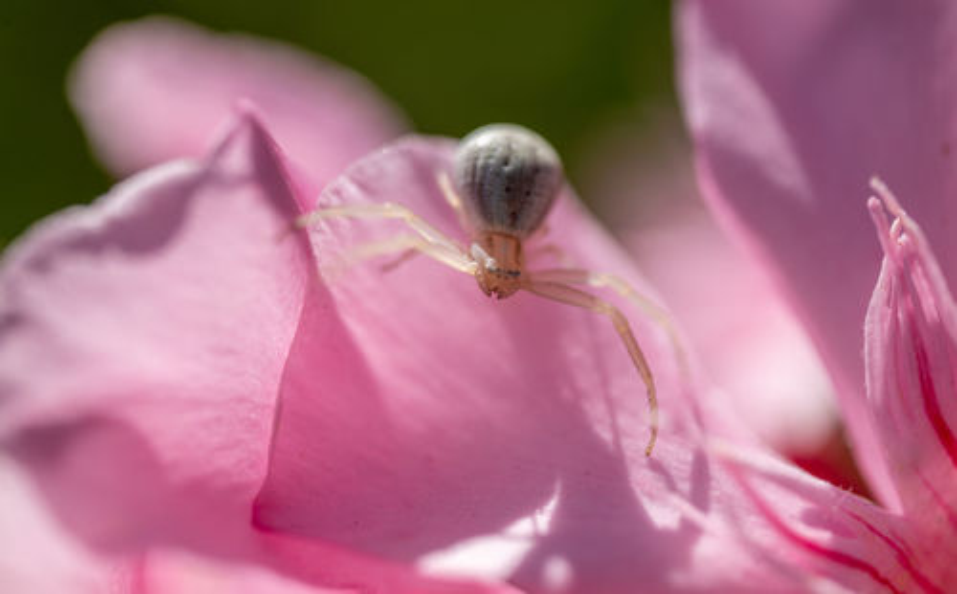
(1) Along the viewing direction, how far away is pixel (818,37)? [cm]
Solution: 9.1 cm, roughly.
(2) which of the spider at pixel (498,232) and pixel (100,290) does the camera see from farther away
Solution: My answer is the spider at pixel (498,232).
(3) Camera distance of pixel (134,257)? [cm]
Solution: Approximately 7.1 cm.
(4) What is the distance between the spider at pixel (498,232) and pixel (818,37), measured point to point? [cm]
Solution: Somewhere around 1.5 cm.
(5) Is pixel (906,407) nearer than 10 cm to the camera or not?
Solution: yes
(6) Based on this photo, what's the distance between pixel (134,257) and pixel (906,407)? [cm]
Solution: Close to 2.6 cm.
